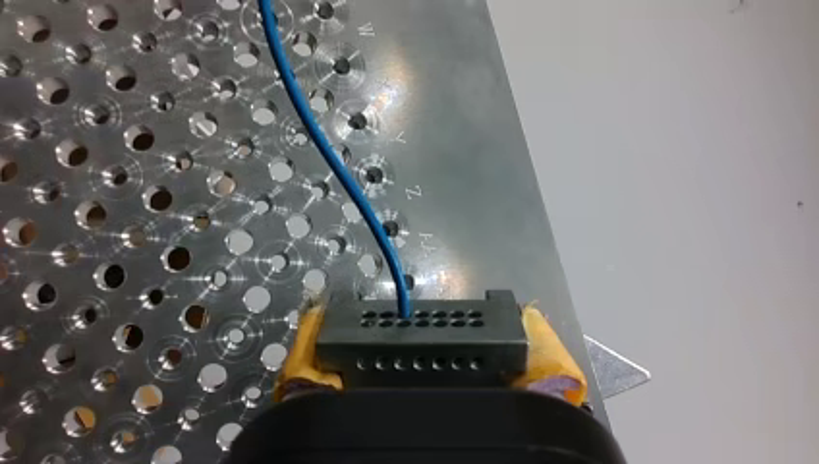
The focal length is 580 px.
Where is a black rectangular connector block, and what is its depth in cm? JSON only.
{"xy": [456, 347], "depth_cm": 10.7}
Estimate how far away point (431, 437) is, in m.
0.077
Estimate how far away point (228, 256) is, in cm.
19.1
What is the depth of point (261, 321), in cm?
19.2
